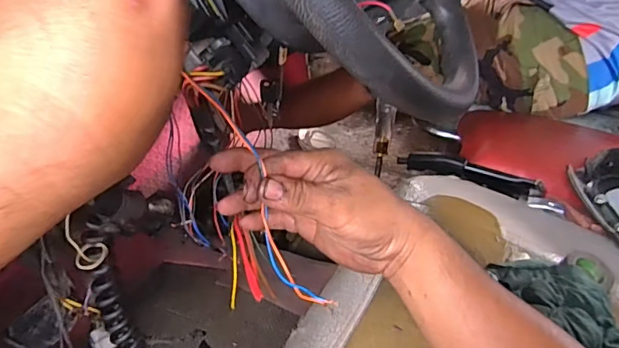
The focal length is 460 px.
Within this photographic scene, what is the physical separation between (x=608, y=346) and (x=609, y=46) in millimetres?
552

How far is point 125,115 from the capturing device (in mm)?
177

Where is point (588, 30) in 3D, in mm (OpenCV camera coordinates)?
(474, -243, 780)

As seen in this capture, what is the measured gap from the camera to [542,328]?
1.054 feet

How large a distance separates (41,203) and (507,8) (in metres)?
0.861

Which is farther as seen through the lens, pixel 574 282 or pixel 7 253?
pixel 574 282

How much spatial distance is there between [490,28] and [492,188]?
1.024ft

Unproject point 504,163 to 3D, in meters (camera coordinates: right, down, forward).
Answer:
(0.310, -0.017, 0.729)

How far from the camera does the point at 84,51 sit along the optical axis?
0.166 meters

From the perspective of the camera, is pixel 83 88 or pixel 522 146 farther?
pixel 522 146

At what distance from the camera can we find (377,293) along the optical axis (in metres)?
0.464

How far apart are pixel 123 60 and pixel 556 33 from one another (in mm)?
824

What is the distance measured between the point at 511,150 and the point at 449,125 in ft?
0.708

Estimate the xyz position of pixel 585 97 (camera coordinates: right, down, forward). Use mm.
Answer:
(499, -138, 831)

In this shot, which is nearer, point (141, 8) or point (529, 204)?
point (141, 8)

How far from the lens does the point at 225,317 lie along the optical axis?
32.59 inches

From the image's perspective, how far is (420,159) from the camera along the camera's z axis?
74.6 cm

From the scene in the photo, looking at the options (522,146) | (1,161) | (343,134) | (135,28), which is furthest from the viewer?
(343,134)

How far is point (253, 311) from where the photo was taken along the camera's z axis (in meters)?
0.840

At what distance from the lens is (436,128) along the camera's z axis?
0.994 metres

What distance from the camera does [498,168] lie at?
28.03 inches

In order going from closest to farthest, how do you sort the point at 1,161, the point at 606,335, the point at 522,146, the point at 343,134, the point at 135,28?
the point at 1,161, the point at 135,28, the point at 606,335, the point at 522,146, the point at 343,134

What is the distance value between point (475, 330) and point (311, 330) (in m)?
0.171
